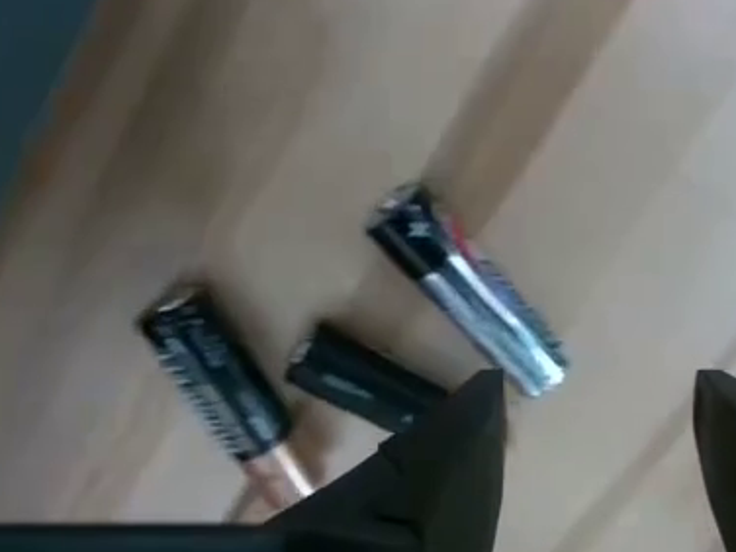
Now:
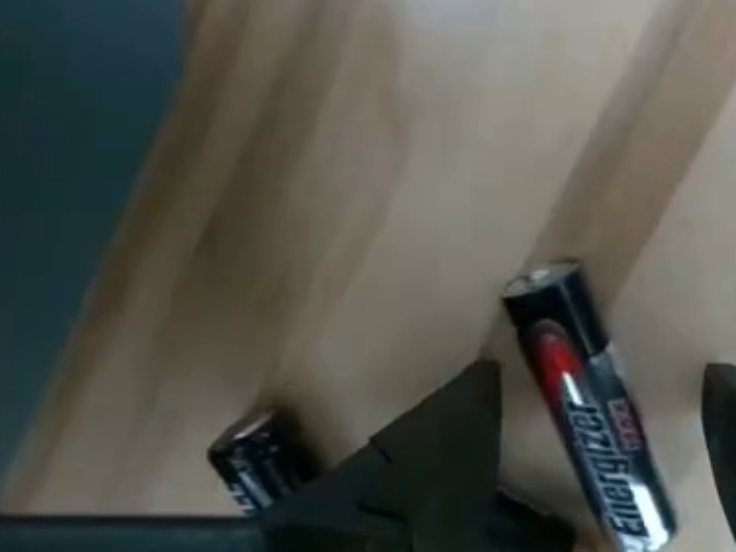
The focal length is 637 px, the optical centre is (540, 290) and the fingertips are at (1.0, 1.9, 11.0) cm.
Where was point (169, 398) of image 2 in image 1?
[94, 274]
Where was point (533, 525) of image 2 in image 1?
[428, 393]
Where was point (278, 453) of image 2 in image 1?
[204, 324]
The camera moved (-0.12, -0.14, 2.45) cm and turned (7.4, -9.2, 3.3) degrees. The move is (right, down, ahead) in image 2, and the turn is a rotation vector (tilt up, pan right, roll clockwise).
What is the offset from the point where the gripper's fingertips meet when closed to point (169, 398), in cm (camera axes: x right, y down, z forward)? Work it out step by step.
In image 1: (94, 274)
Lens distortion: small
Without the rotation = (94, 274) rotated by (-7.4, 9.2, -3.3) degrees = (232, 375)
Disparity in x = 232 − 169 = 63 px
Pixels from centre = 232 − 540 = -308 px
Depth = (focal length × move right − pixels from centre × move ahead) ÷ disparity = (637 × (-0.12) − (-308) × 2.45) ÷ 63 = (-76.44 − (-754.6)) ÷ 63 = 678.16 ÷ 63 = 10.8 cm
Right of the camera = (x − centre x) × depth ÷ focal length = (169 − 540) × 10.8 ÷ 637 = -6.3 cm
Down from the camera = (y − centre y) × depth ÷ focal length = (398 − 290) × 10.8 ÷ 637 = 1.8 cm
Offset = (right, down, depth) − fingertips = (-6.3, 1.8, 10.8) − (1.0, 1.9, 11.0) = (-7.3, -0.1, -0.2) cm
Would closing now pinch that exact spot? no
